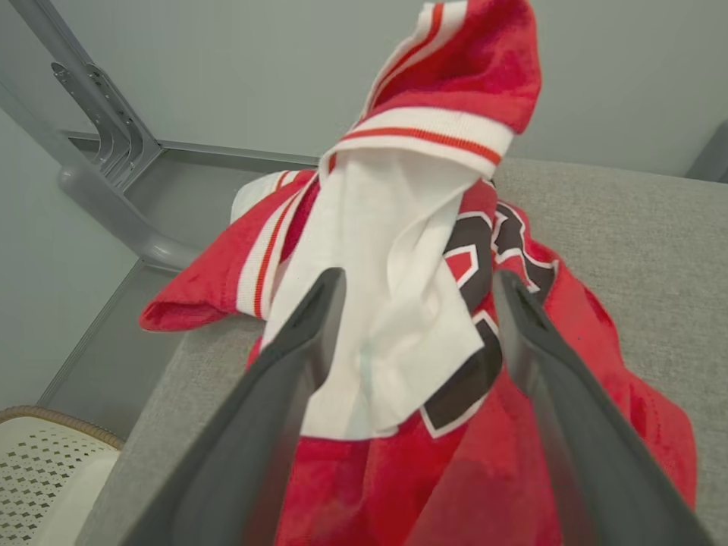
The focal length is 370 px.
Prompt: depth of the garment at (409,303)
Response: 12.8 cm

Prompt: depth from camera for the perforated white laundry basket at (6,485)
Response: 44.8 cm

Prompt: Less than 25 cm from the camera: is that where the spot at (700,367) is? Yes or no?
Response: Yes

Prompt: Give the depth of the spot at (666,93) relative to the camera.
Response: 38.3 cm

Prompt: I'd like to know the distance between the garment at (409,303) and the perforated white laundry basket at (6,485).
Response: 58.1 cm

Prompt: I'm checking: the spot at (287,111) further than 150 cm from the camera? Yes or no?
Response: No

